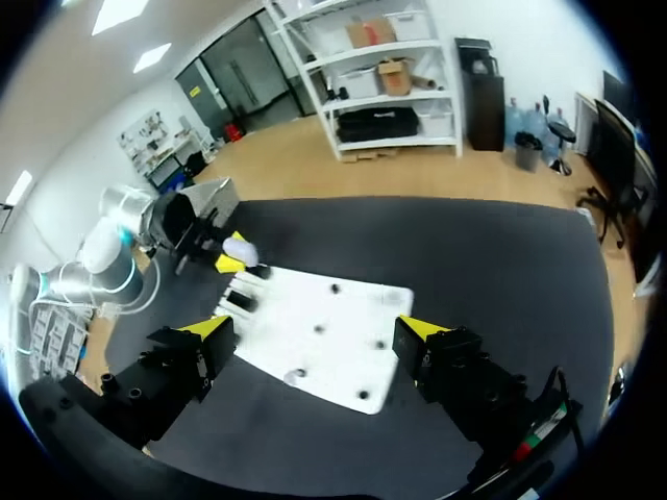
<question>Which of point 302,92 and the board seen at 344,353 is the camera farther from?</question>
<answer>The farther one is point 302,92.</answer>
<question>Report the depth value at point 354,194.</question>
<answer>1.64m.</answer>
<question>Tell me the distance from the camera to point 295,341.</question>
<answer>It's 0.27m away.</answer>
<question>Straight-line distance, the board seen at 344,353 to point 353,178?</question>
<answer>Roughly 1.69m in a straight line.</answer>
